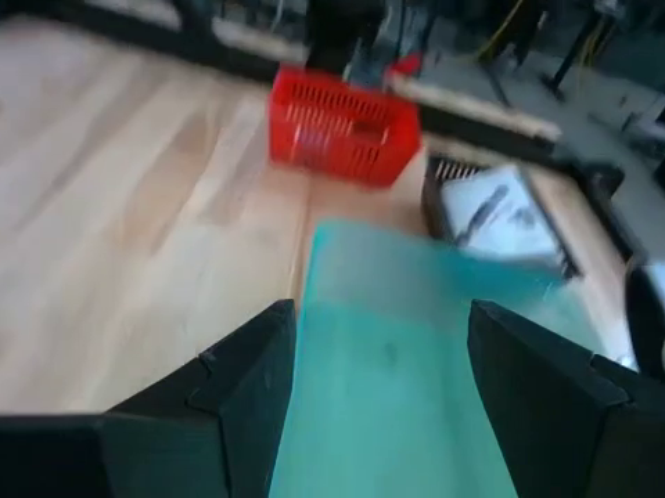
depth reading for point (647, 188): 2.924 metres.
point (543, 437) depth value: 0.074 metres.
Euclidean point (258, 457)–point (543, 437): 0.048 metres.
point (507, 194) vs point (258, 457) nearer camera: Point (258, 457).
